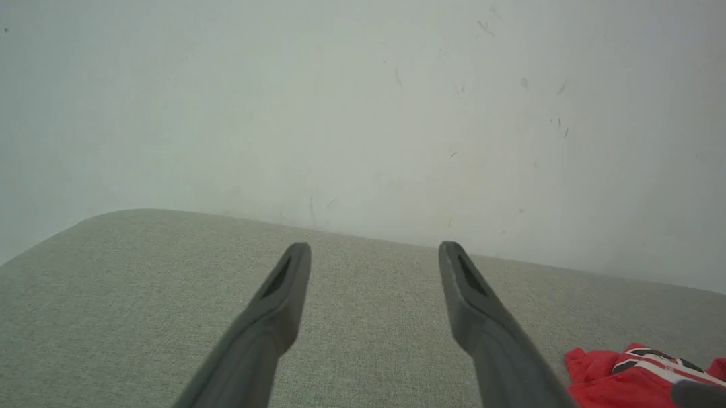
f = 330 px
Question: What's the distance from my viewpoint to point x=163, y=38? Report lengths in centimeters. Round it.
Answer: Maybe 54 cm.

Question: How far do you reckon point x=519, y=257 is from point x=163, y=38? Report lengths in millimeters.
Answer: Just about 738 mm.

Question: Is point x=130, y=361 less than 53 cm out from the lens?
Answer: yes

